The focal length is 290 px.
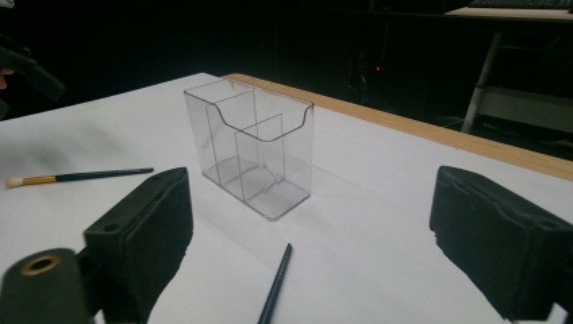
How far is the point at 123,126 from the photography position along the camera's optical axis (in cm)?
47.2

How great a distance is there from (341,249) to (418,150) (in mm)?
213

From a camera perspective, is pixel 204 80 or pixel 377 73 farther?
pixel 377 73

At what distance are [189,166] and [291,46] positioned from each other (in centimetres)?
146.6

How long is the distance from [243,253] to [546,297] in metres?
0.21

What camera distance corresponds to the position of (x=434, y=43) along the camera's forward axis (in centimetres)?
150.1

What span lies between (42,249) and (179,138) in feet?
0.71

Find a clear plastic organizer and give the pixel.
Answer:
(250,149)

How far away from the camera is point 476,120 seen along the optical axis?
183.2 cm

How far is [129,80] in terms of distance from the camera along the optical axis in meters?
1.01

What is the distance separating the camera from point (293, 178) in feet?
0.91

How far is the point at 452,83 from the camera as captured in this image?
191.6 centimetres

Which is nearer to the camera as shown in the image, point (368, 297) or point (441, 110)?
point (368, 297)

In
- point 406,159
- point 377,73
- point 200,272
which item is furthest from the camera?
point 377,73

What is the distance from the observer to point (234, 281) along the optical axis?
22.6 cm

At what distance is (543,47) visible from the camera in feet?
5.05

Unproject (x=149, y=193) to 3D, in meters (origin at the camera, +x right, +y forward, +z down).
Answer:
(-0.036, 0.077, 0.008)

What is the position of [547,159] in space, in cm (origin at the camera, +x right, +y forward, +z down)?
(35.1, 39.1, -0.2)
